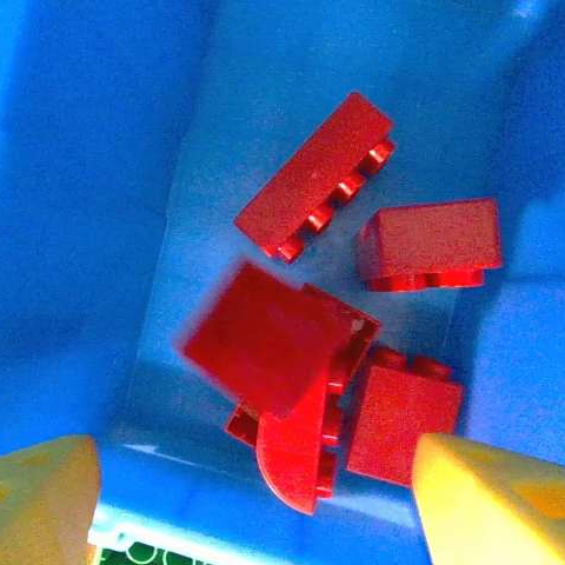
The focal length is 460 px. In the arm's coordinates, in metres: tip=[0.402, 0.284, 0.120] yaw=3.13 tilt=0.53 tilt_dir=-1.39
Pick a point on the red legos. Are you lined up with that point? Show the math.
Red legos: at (430, 241)
Spot straight below the gripper: (272, 411)
Gap right in the image ≈ 0.045 m
Gap up in the image ≈ 0.049 m
Image right, in the arm's axes = (cos(yaw), sin(yaw)) = (cos(3.13), sin(3.13)) = (-1.000, 0.012)
Image up, in the arm's axes = (-sin(yaw), cos(yaw)) = (-0.012, -1.000)
Move = gap right * image right + gap up * image up = 0.045 * (-1.000, 0.012) + 0.049 * (-0.012, -1.000) = (-0.046, -0.048) m
Goal = tip + move = (0.402, 0.284) + (-0.046, -0.048) = (0.356, 0.236) m
Length of the move = sqrt((-0.046)^2 + (-0.048)^2) = 0.066 m
Lined up (within 0.02 m)? 0.066 >= 0.02, so no
